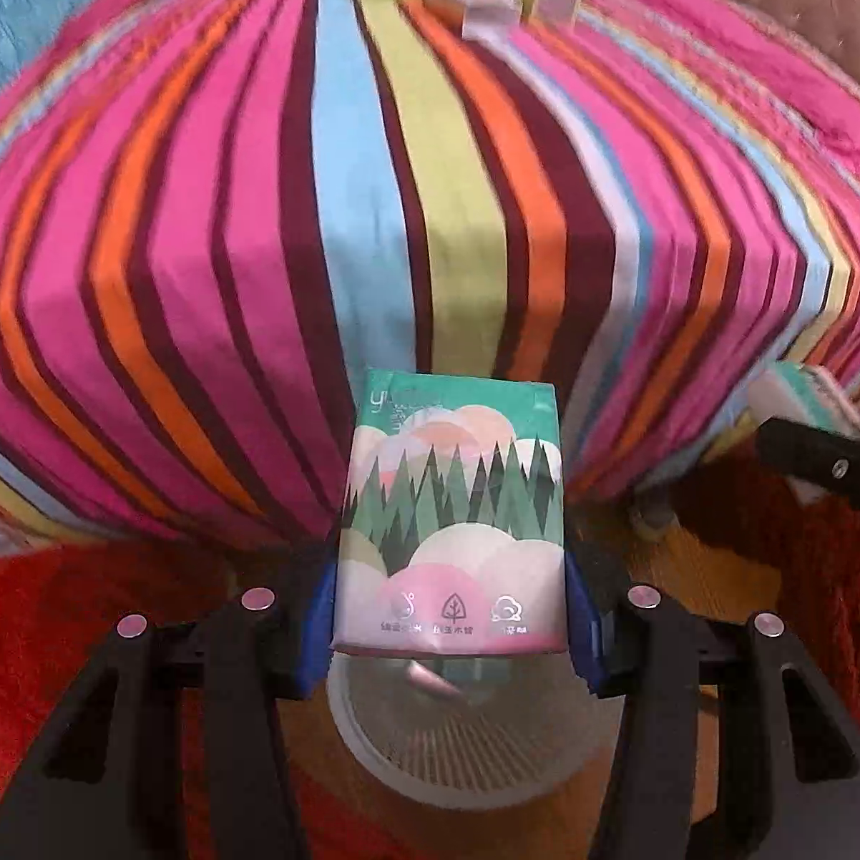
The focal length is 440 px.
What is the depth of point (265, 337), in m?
0.157
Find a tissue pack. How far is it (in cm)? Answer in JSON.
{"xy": [451, 554], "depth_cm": 8.9}
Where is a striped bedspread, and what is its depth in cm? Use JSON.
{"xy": [253, 186], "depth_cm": 14.1}
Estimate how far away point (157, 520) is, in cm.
25.3
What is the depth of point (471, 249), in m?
0.155
